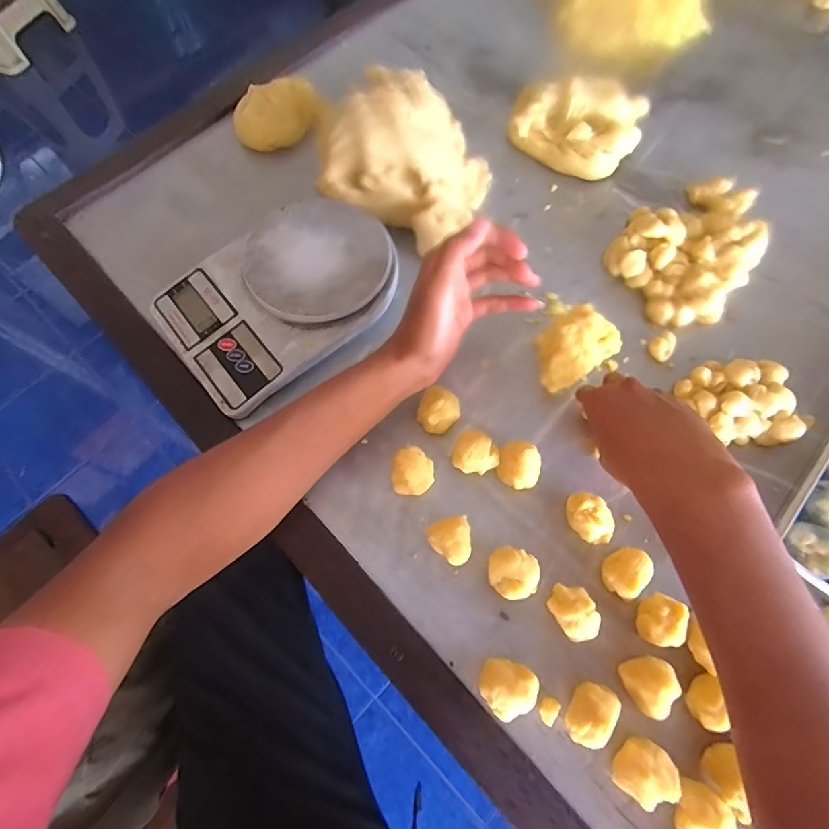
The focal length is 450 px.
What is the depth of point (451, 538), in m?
0.325
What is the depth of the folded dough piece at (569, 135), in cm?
47.8
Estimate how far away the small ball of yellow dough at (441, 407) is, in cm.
38.2
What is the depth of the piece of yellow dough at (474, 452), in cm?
36.8
